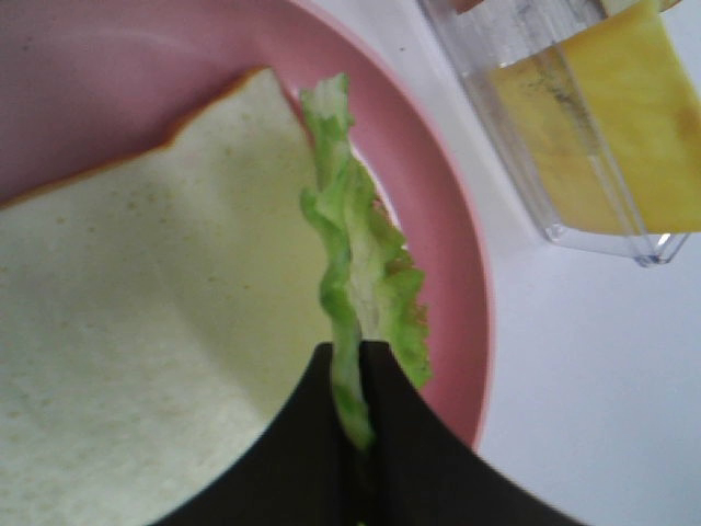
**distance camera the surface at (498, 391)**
23.9 centimeters or so.

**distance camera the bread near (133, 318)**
13.3 centimeters or so.

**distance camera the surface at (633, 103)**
17.7 centimeters or so.

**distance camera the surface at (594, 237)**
22.6 centimeters or so.

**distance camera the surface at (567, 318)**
26.2 centimeters or so.

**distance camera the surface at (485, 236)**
23.3 centimeters or so.

